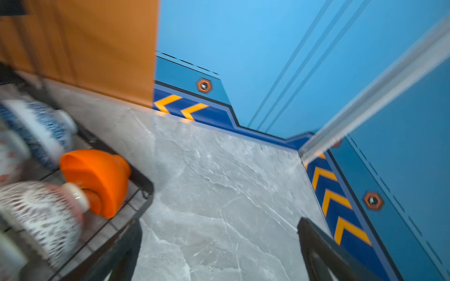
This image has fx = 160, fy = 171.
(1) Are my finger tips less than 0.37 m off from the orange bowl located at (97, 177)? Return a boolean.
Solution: True
